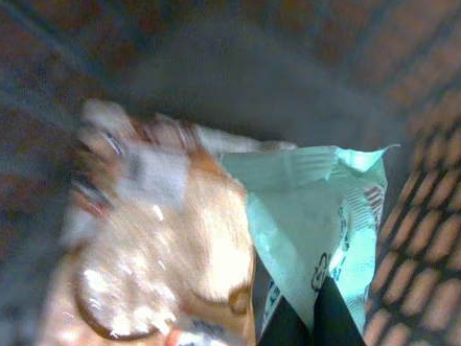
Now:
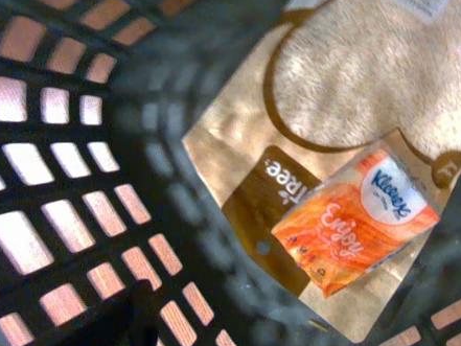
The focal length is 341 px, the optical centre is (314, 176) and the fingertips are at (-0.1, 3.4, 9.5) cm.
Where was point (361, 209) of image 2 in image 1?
out of view
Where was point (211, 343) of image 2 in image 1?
out of view
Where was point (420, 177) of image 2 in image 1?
[220, 323]
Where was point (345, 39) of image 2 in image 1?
[126, 244]
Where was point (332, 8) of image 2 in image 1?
[108, 229]
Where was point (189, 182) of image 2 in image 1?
out of view
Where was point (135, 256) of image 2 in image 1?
out of view
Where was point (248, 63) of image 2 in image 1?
[53, 298]
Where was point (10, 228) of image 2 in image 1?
out of view
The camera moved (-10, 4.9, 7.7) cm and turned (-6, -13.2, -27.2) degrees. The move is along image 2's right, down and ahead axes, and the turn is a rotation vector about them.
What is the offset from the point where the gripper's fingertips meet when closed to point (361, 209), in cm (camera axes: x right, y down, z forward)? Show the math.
Same point in image 1: out of view, so can't triangulate
Estimated depth ≈ 16.7 cm
Right of the camera = (x − centre x) × depth / focal length = (361 − 314) × 16.7 / 341 = 2.3 cm
Down from the camera = (y − centre y) × depth / focal length = (209 − 176) × 16.7 / 341 = 1.6 cm
From the fingertips = (right, down, depth) − fingertips = (2.3, 1.6, 16.7) − (-0.1, 3.4, 9.5) = (2.4, -1.8, 7.2) cm
If I closed now, would that point be between the fingertips? no
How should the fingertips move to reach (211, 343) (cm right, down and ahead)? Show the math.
Same point in image 1: out of view, so can't triangulate
Estimated depth ≈ 19.3 cm
Right of the camera ≈ -5.9 cm
Down from the camera ≈ 9.6 cm
From the fingertips = (right, down, depth) − fingertips = (-5.9, 9.6, 19.3) − (-0.1, 3.4, 9.5) = (-5.8, 6.2, 9.8) cm
If I closed now, would that point be between the fingertips? no
